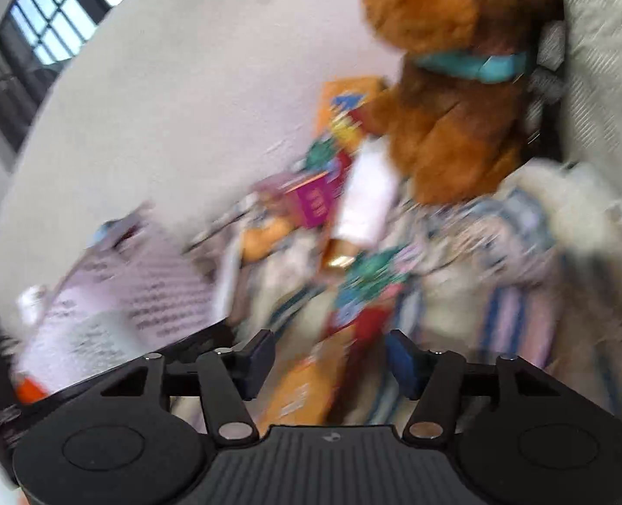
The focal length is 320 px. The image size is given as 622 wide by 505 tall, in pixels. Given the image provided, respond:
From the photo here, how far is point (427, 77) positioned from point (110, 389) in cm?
23.5

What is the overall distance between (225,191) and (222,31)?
0.258m

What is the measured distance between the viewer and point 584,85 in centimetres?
10.6

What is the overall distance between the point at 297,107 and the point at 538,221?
37.2 centimetres

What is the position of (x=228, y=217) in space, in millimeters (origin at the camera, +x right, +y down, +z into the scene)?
(-135, -58, 518)

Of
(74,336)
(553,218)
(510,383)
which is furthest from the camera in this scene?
(74,336)

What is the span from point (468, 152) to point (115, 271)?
0.327 meters

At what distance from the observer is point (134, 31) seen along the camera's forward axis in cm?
38.3

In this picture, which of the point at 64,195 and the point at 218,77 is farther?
the point at 64,195

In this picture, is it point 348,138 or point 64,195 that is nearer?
point 348,138

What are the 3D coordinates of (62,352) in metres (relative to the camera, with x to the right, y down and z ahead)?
(-0.298, 0.113, 0.287)

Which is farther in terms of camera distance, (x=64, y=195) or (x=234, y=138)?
(x=64, y=195)

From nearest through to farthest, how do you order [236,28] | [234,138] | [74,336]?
[74,336] → [236,28] → [234,138]

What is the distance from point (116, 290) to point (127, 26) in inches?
17.46

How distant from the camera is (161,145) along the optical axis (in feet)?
1.590

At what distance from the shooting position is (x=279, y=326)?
0.282 meters

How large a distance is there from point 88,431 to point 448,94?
0.236 meters

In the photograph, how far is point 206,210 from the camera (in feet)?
1.769

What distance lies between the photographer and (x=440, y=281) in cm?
17.0

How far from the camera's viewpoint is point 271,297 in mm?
328

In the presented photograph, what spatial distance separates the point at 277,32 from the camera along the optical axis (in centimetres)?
36.6

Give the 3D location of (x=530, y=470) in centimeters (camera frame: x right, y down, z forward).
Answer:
(3.6, 3.6, 3.5)

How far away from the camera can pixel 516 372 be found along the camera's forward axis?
0.071 meters
